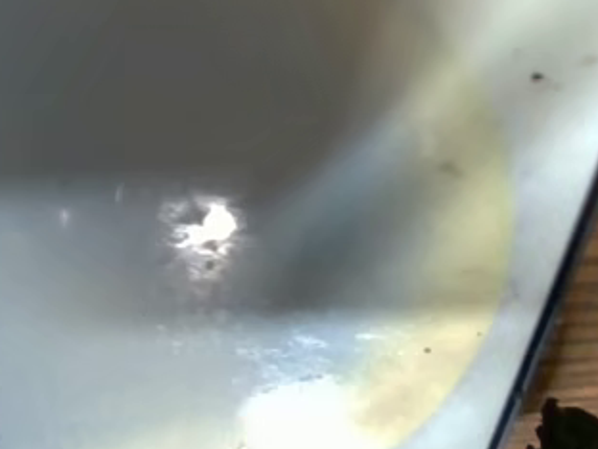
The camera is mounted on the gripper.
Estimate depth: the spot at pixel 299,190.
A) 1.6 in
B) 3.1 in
B)

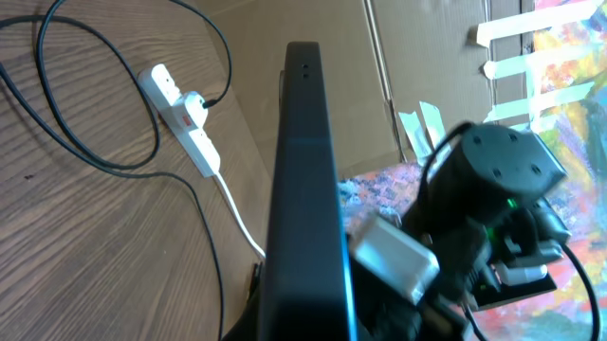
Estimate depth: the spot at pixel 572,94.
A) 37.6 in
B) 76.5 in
A)

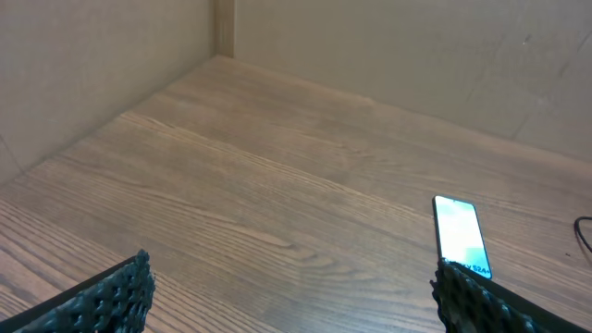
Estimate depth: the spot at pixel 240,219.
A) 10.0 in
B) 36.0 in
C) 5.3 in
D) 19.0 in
D)

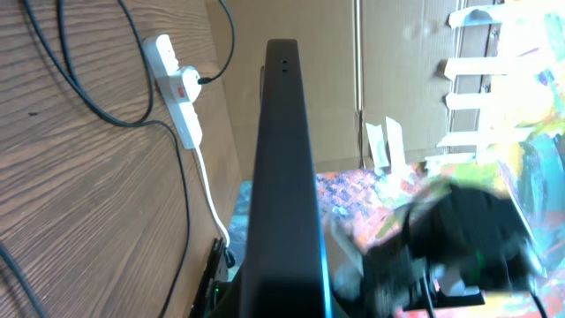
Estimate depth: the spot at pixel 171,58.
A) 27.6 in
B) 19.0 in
B)

